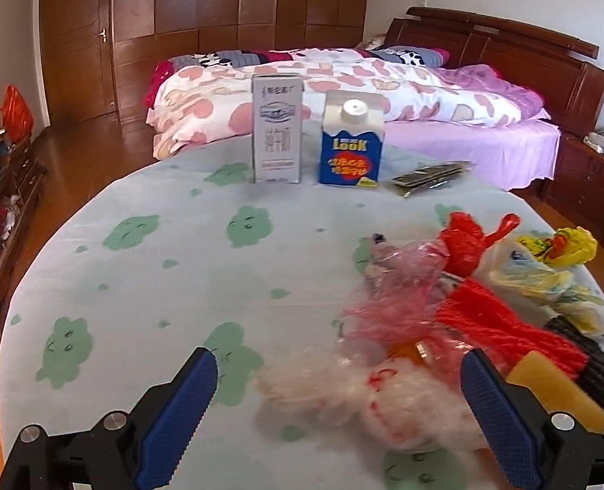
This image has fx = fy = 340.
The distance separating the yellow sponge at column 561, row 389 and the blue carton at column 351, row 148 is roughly 32.6 cm.
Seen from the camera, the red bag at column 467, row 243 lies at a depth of 24.3 cm.
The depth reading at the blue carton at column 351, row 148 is 38.1 cm.
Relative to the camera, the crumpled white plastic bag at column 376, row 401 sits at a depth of 14.6 cm.
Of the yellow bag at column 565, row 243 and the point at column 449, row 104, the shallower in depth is the yellow bag at column 565, row 243.
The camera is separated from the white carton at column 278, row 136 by 37.0 cm.
